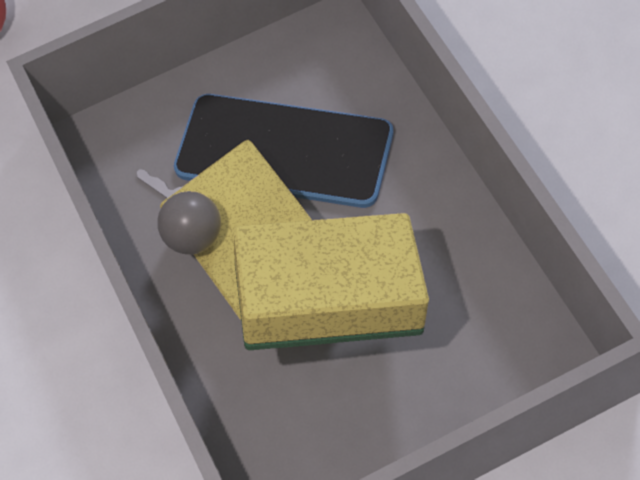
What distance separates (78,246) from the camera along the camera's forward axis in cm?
89.6

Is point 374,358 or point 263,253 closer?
point 263,253

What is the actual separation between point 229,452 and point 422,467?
5.57 inches

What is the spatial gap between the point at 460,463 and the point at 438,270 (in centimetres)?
15.1

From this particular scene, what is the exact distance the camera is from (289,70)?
946 mm

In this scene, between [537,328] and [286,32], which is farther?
[286,32]

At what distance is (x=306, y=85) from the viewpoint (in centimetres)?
93.8

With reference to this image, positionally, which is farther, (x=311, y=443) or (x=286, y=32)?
(x=286, y=32)

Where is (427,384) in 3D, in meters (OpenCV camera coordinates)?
(0.067, 0.090, 0.821)

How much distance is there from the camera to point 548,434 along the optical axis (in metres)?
0.788

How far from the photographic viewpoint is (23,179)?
36.48 inches

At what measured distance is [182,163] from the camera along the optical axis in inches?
35.70

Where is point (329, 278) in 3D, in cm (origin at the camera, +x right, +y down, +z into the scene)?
(0.5, 2.2, 76.1)

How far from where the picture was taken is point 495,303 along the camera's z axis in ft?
2.764

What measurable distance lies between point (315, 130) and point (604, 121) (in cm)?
19.9

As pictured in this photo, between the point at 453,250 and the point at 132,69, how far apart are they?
26.6 centimetres

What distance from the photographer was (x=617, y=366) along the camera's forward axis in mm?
743

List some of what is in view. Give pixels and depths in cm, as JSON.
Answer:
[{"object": "sponge", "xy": [329, 281], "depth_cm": 75.9}, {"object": "ball", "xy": [189, 222], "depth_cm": 80.3}]
